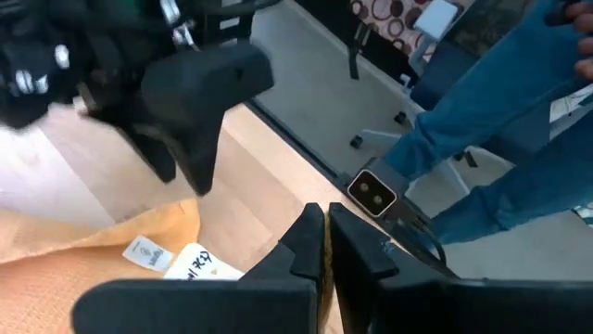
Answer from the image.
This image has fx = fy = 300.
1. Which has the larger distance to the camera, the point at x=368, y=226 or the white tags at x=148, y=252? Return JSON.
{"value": "white tags at x=148, y=252"}
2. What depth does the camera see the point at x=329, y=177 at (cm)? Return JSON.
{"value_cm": 33.7}
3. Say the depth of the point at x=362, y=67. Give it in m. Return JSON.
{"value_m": 2.009}
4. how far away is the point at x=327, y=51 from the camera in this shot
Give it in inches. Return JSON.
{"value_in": 79.4}
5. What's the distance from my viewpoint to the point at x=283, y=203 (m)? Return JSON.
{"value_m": 0.302}
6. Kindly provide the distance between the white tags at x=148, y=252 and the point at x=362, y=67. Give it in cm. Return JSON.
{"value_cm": 200.6}
